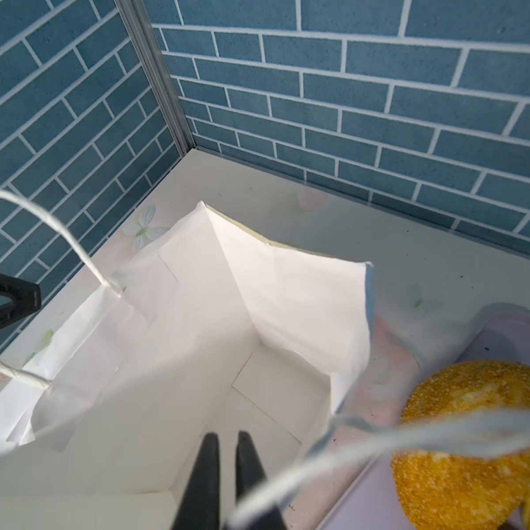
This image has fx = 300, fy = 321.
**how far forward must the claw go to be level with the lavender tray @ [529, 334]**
8.5 inches from the fingertips.

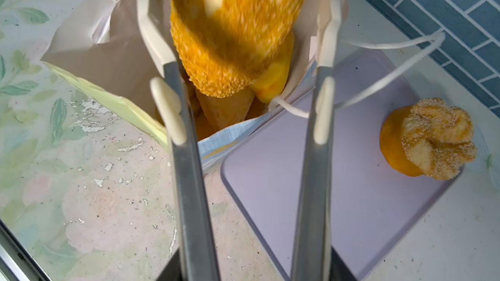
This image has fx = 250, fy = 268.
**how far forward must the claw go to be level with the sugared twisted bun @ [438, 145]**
10.7 inches from the fingertips.

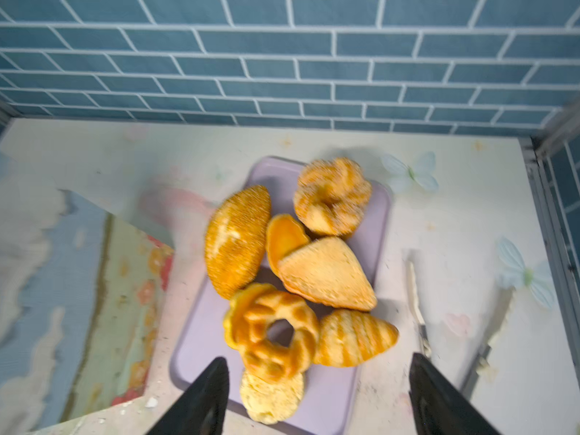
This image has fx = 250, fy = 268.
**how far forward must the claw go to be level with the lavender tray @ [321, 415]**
5.2 inches from the fingertips.

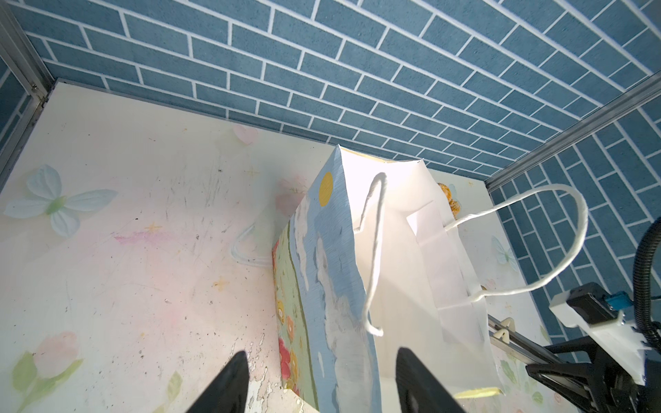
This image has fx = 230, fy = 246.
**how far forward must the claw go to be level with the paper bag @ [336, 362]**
2.3 inches from the fingertips.

